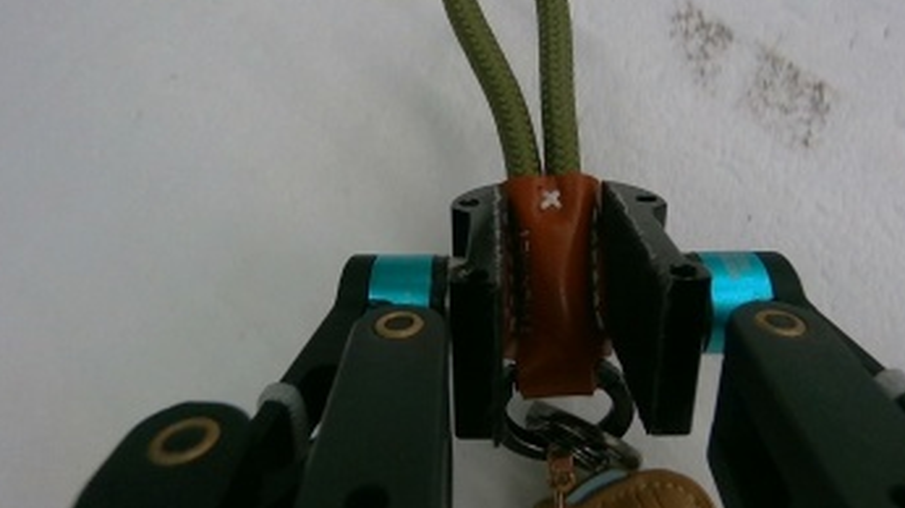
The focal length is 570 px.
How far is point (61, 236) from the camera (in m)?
0.151
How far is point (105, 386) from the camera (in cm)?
13.6
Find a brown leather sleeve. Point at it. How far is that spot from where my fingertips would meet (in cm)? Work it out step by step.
Where the fingertips would meet: at (538, 244), depth ≈ 11.2 cm
Brown leather sleeve: at (542, 278), depth ≈ 10.0 cm
Ahead = object depth - fingertip depth = 10.0 - 11.2 = -1.2 cm
Right of the fingertips ≈ 0.0 cm
Down from the fingertips ≈ 0.5 cm
Distance = √(ahead² + right² + down²) = √((-1.2)² + 0.0² + 0.5²) = 1.3 cm
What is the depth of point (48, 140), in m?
0.162
